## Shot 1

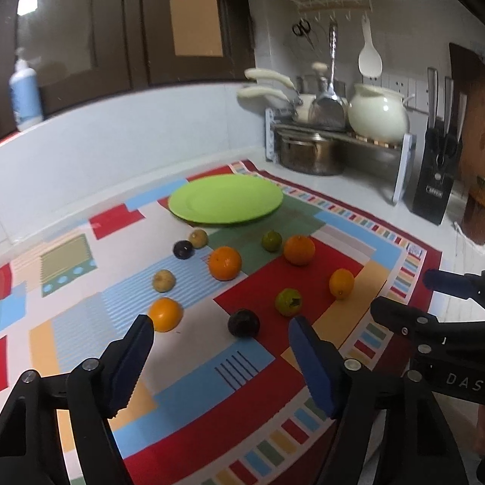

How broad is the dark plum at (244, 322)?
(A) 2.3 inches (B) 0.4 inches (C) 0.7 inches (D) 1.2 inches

(D)

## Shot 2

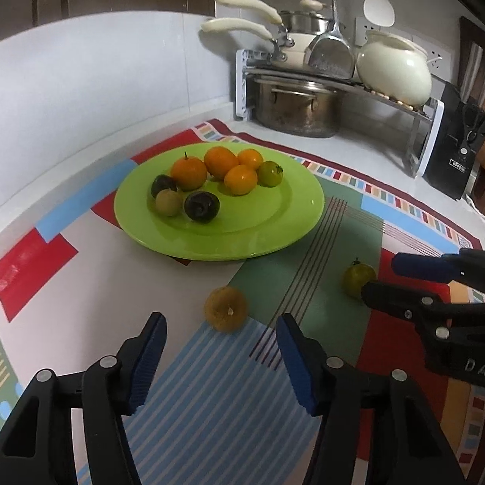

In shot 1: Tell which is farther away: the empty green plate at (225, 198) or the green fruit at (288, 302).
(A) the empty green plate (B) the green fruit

(A)

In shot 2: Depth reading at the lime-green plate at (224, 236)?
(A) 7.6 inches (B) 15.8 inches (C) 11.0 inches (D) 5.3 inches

(A)

